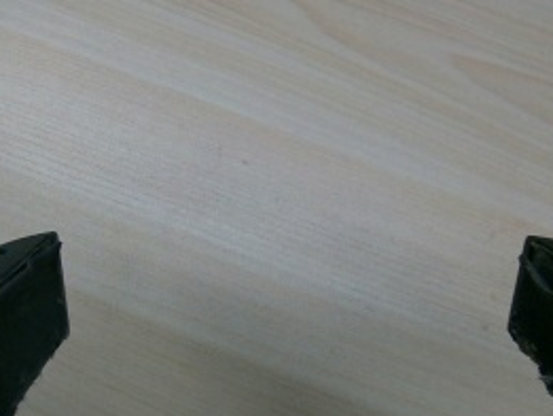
From the viewpoint of this photo, the spot at pixel column 75, row 54 is 0.172 m away.
In this image, the depth of the spot at pixel column 304, row 370 is roughly 0.140 m.
Along the camera's viewing axis, the spot at pixel column 238, row 68 is 0.182 m out.
The range from the camera to the spot at pixel column 85, row 9 is 0.181 m.
The 3D distance between the spot at pixel column 85, row 9 and the spot at pixel column 168, row 336 comes to 0.134 m.
The z-distance from the camera to the spot at pixel column 159, row 202 is 0.154 m.
